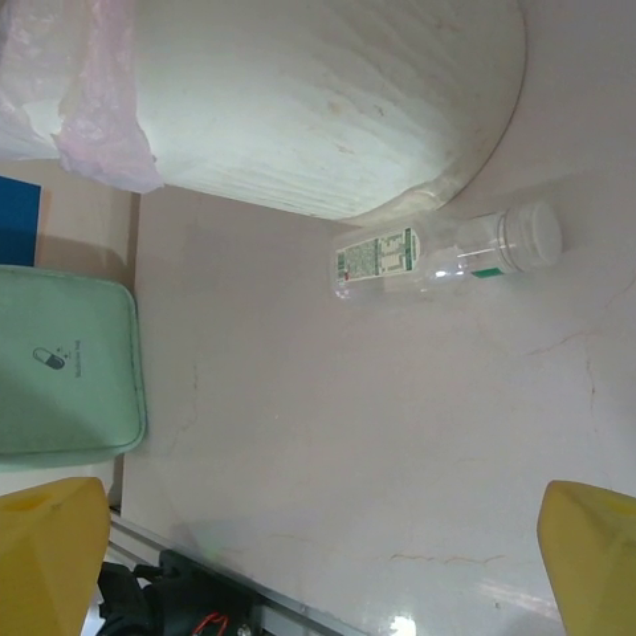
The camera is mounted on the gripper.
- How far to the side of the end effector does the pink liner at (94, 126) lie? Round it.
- My estimate is 9 centimetres left.
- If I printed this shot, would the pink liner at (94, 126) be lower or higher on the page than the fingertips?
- The pink liner at (94, 126) is higher in the shot.
